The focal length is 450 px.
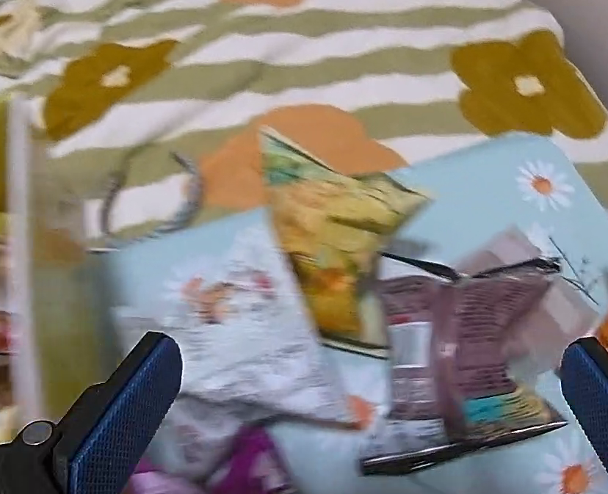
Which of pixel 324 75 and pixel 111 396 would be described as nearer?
pixel 111 396

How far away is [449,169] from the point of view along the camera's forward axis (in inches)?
14.31

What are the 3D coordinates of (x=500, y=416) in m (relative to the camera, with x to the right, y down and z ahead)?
(0.098, 0.090, 0.207)

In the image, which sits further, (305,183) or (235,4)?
(235,4)

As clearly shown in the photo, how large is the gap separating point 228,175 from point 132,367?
514mm

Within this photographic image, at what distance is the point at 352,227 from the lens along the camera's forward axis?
9.86 inches

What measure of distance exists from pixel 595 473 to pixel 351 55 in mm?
695

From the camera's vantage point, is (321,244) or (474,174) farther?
(474,174)

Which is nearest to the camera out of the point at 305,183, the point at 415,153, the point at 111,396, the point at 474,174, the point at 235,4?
the point at 111,396

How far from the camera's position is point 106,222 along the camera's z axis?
565mm

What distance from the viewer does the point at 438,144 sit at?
61.7cm

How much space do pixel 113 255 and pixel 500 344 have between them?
0.27 metres

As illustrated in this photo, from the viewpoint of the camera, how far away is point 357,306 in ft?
0.86

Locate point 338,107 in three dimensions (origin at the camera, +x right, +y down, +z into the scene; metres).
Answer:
(0.049, -0.210, 0.659)

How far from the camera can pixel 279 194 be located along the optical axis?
26.0cm

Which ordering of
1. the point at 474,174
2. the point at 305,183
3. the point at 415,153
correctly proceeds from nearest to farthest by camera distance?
the point at 305,183 < the point at 474,174 < the point at 415,153

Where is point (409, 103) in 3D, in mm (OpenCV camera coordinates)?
(159, -221, 661)

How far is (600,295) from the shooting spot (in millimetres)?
297

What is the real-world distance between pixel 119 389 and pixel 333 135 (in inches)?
22.63

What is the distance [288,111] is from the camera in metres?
0.65

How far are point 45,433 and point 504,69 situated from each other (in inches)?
31.86

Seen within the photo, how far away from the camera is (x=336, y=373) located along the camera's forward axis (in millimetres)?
276

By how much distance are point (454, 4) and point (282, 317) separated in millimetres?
830
